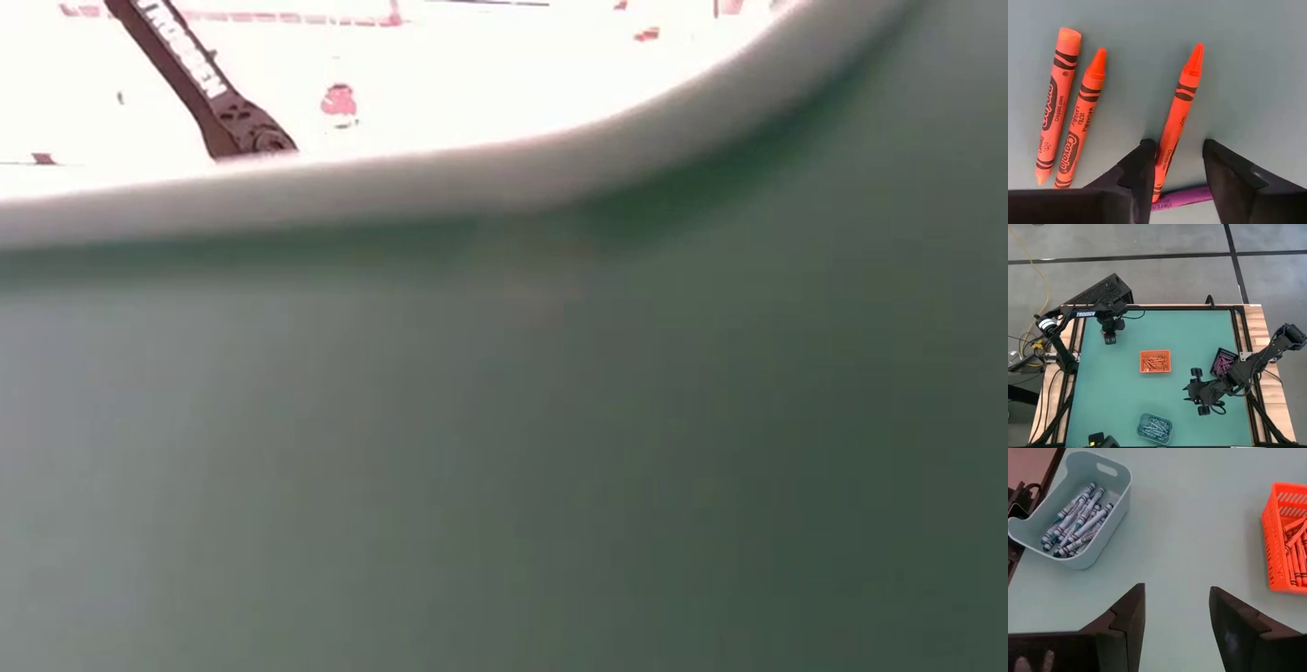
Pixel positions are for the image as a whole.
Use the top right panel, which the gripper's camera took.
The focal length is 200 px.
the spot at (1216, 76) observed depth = 3.3 inches.
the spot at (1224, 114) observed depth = 3.6 inches.
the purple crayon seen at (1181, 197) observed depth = 4.5 inches.
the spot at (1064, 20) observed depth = 3.2 inches.
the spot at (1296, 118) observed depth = 3.6 inches.
